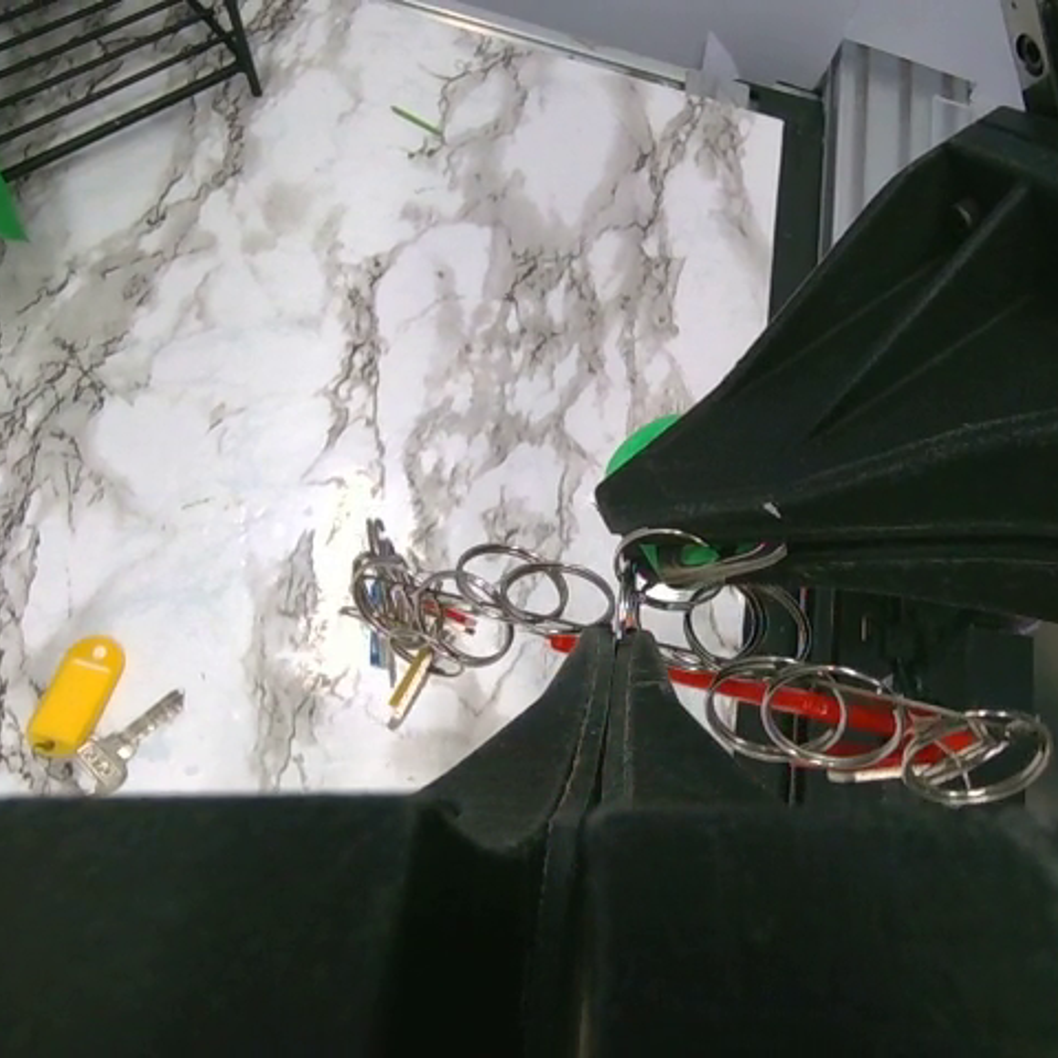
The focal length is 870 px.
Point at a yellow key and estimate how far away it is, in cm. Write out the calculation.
Position in the image: (93, 662)
Edge pixels: (51, 684), (102, 710)
Span in pixels = sqrt((102 - 51)**2 + (710 - 684)**2) = 57 px
Real span ~ 2.2 cm
Distance = focal length * real span / span in pixels = 870 * 2.2 / 57 = 33.6 cm
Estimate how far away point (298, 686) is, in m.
0.368
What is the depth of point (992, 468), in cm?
9.7
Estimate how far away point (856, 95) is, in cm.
53.1
